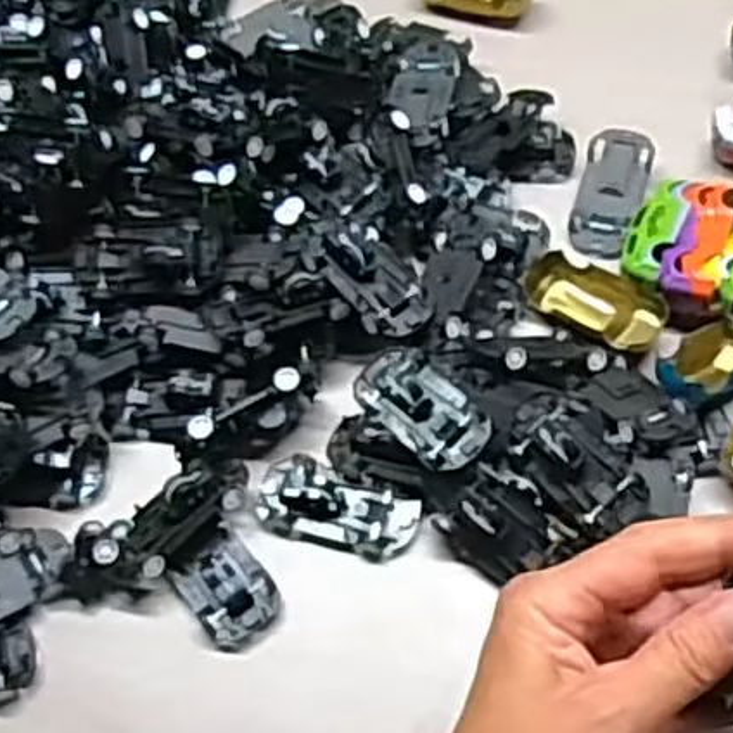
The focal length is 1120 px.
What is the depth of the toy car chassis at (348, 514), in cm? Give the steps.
Edges: (260, 480), (413, 543)
Physical size ≈ 6.6 cm
Size in pixels = √((413 - 260)² + (543 - 480)²) = 165 px
Depth = focal length · physical size / size in pixels = 1120 · 6.6 / 165 = 44.8 cm
